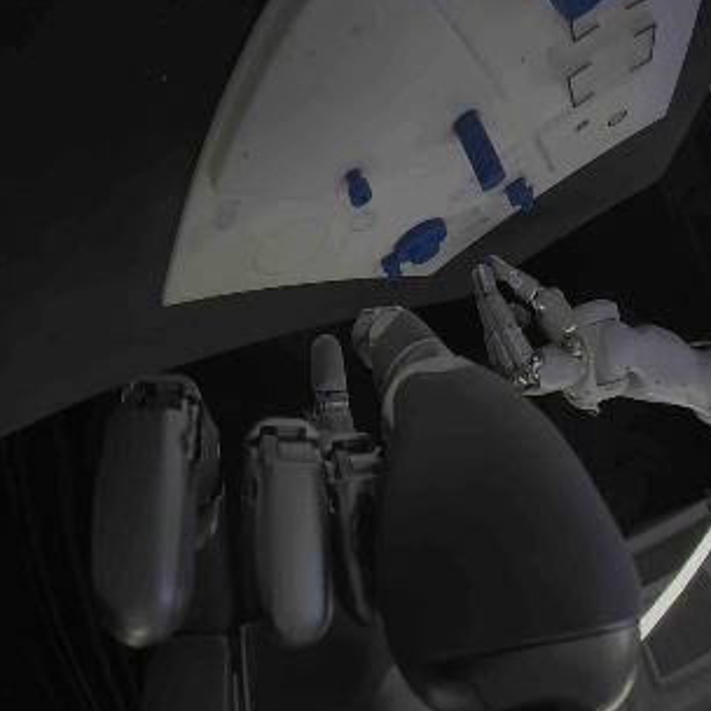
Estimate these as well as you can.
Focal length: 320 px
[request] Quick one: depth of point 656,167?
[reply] 0.39 m
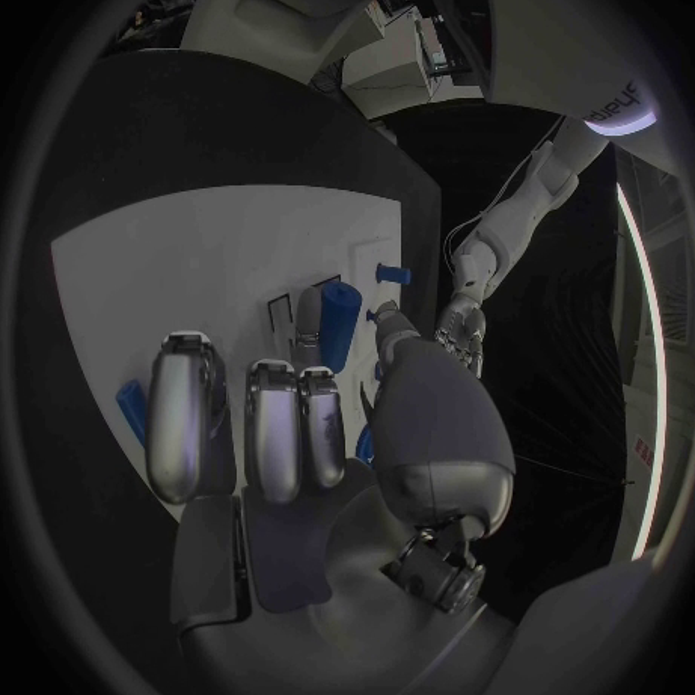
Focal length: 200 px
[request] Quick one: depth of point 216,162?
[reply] 0.09 m
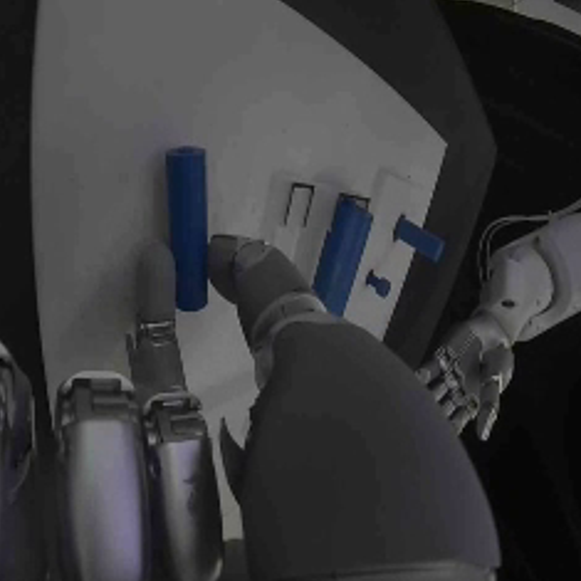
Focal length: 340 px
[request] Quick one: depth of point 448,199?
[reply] 0.45 m
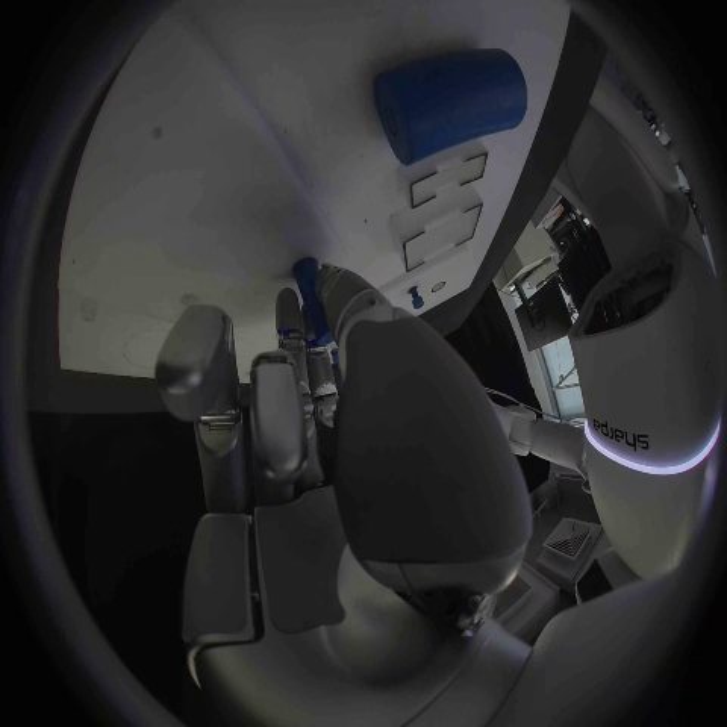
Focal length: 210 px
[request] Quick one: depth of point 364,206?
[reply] 0.11 m
